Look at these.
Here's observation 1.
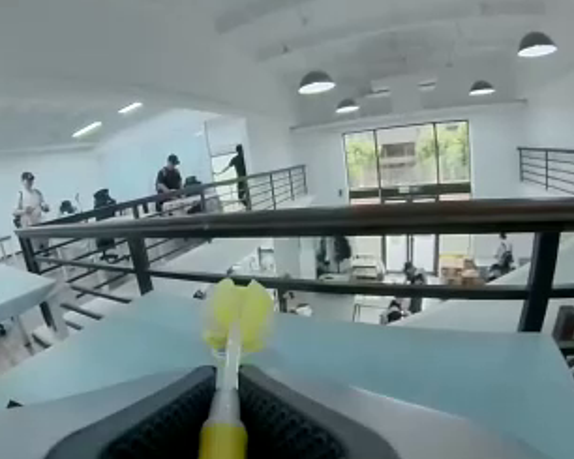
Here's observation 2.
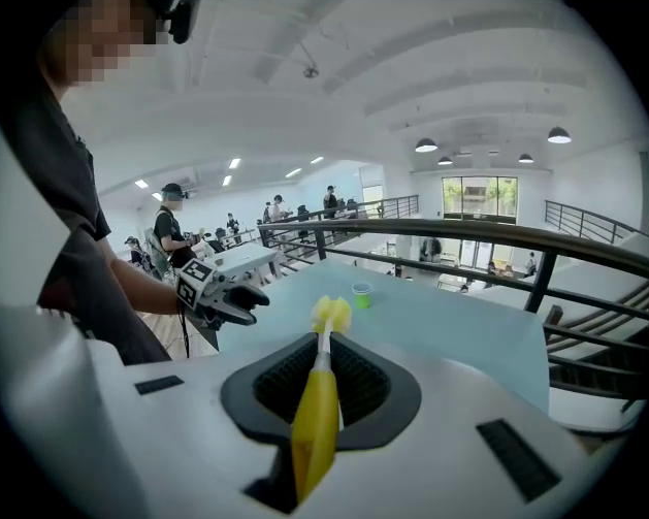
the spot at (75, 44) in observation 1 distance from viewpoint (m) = 1.96
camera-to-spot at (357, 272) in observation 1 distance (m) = 7.47
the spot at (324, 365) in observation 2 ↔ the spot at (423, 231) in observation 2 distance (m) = 0.75
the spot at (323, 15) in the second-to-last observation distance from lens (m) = 3.98
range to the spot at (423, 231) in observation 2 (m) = 0.65
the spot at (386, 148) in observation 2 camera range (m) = 4.15
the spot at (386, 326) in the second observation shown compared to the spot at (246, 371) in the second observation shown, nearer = spot at (246, 371) in the second observation shown
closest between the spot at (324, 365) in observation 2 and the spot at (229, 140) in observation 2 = spot at (324, 365) in observation 2
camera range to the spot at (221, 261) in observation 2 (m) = 1.58
